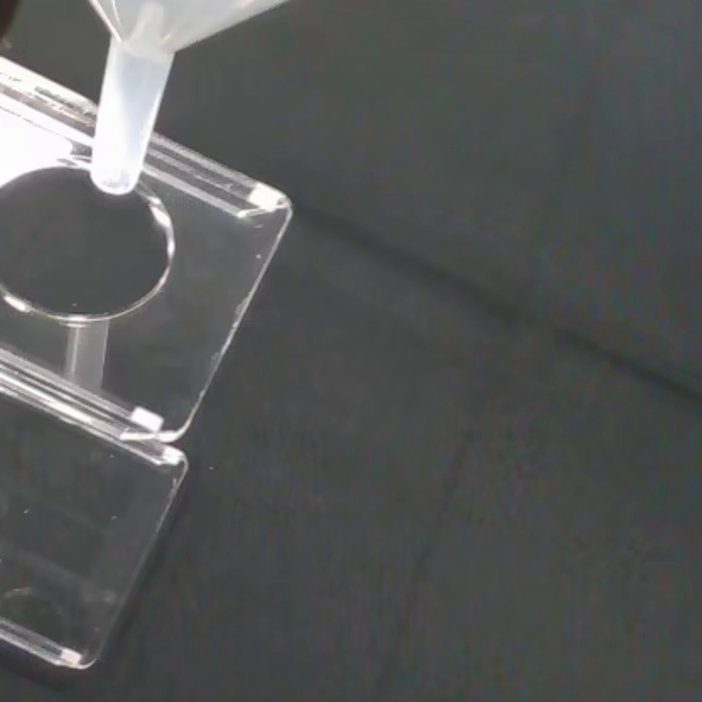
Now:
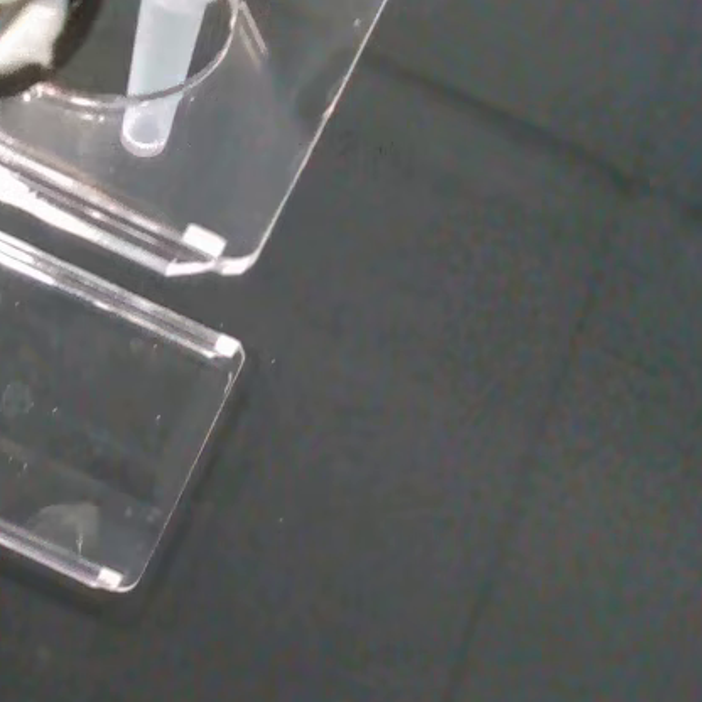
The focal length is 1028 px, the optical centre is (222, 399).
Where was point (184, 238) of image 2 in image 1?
[132, 417]
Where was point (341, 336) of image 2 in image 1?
[269, 446]
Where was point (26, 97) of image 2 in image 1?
[17, 314]
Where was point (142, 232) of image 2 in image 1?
[99, 410]
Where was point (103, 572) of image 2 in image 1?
[65, 652]
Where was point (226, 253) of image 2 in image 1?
[164, 428]
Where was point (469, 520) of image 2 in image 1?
[375, 603]
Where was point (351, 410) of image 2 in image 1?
[277, 510]
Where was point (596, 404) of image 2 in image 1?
[483, 503]
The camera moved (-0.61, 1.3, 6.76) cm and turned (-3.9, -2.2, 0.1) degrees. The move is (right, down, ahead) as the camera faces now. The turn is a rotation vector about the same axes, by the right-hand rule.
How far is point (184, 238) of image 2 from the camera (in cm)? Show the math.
In image 1: (132, 417)
Lens distortion: small
With the camera's turn undone = (132, 417) rotated by (3.9, 2.2, -0.1) degrees = (172, 347)
Disparity in y = 347 - 238 = 109 px
Pixels from centre = 347 - 399 = -52 px
Depth = (focal length * move down - pixels from centre * move ahead) / disparity = (1028 * 1.3 - (-52) * 6.76) / 109 = (1336.4 - (-351.52)) / 109 = 1687.92 / 109 = 15.5 cm
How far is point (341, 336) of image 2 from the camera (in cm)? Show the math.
In image 1: (269, 446)
Lens distortion: small
With the camera's turn undone = (269, 446) rotated by (3.9, 2.2, -0.1) degrees = (309, 376)
Disparity in y = 376 - 336 = 40 px
Pixels from centre = 376 - 399 = -23 px
Depth = (focal length * move down - pixels from centre * move ahead) / disparity = (1028 * 1.3 - (-23) * 6.76) / 40 = (1336.4 - (-155.48)) / 40 = 1491.88 / 40 = 37.3 cm
